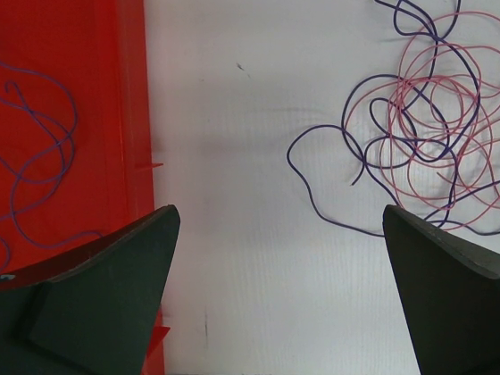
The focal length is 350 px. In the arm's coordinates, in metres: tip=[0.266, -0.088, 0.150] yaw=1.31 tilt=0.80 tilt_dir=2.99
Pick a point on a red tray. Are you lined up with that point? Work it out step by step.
Red tray: at (70, 16)
Where the gripper would land if it went straight down: (288, 184)
Gap right in the picture ≈ -0.185 m
Gap up in the picture ≈ 0.141 m
Picture right, in the arm's axes = (cos(yaw), sin(yaw)) = (cos(1.31), sin(1.31)) = (0.258, 0.966)
Picture up, in the arm's axes = (-sin(yaw), cos(yaw)) = (-0.966, 0.258)
Move = gap right × picture right + gap up × picture up = -0.185 × (0.258, 0.966) + 0.141 × (-0.966, 0.258) = (-0.184, -0.142) m
New position = tip + move = (0.266, -0.088) + (-0.184, -0.142) = (0.082, -0.230) m
Distance to move = √((-0.184)² + (-0.142)²) = 0.232 m
Lined up (within 0.02 m)? 0.232 ≥ 0.02, so no
